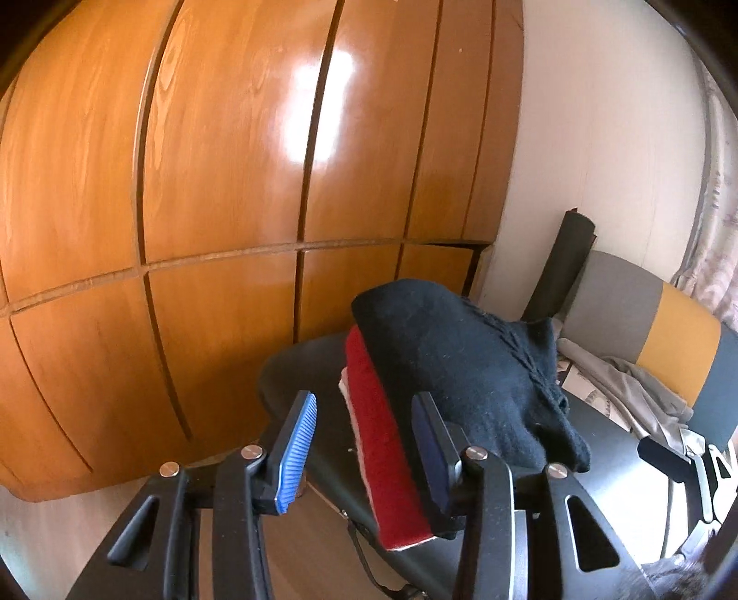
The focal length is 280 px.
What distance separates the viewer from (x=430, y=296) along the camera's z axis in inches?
11.08

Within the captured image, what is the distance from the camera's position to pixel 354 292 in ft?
2.886

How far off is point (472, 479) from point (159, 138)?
66.5 centimetres

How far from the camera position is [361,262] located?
0.838 meters

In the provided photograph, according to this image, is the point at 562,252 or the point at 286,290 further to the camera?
the point at 562,252

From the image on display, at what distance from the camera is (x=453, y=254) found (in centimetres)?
111.1

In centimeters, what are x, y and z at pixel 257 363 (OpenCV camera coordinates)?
(-30.5, 12.0, 77.3)

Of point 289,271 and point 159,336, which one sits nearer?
point 159,336

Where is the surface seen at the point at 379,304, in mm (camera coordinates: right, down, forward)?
(15, -16, 270)

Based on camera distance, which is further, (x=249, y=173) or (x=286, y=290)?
(x=286, y=290)

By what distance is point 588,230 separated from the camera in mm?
907

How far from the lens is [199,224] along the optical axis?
20.14 inches

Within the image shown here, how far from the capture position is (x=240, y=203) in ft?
1.796

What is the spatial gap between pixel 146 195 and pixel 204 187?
0.130 meters

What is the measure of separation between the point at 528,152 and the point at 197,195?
143.2 cm

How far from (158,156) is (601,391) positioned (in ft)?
4.411

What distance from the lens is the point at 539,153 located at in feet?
3.327

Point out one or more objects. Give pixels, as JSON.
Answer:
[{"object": "red garment", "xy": [382, 443]}, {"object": "dark table", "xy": [604, 443]}, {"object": "black knit sweater", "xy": [466, 369]}, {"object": "chair", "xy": [646, 323]}]
